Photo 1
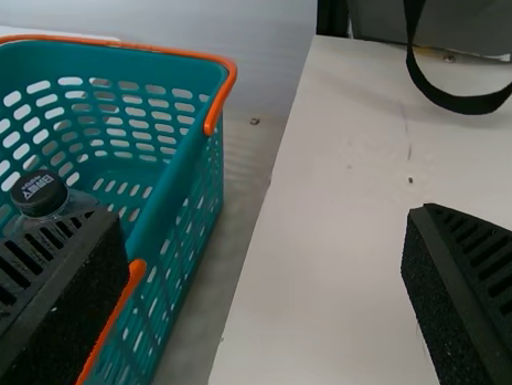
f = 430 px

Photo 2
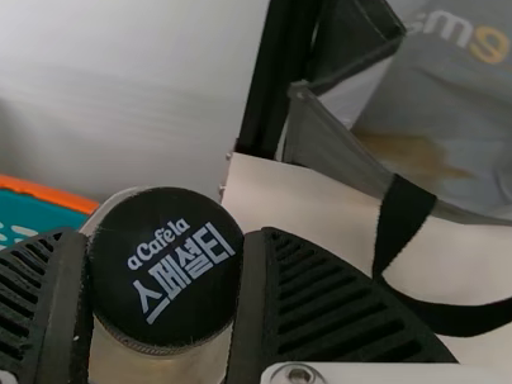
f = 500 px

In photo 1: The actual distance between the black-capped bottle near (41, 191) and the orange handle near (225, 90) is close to 17 centimetres.
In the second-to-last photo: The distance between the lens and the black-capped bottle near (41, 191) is 37 centimetres.
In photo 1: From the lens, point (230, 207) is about 56 centimetres away.
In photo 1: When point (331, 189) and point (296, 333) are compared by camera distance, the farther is point (331, 189).
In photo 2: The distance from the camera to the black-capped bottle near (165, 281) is 11 centimetres.
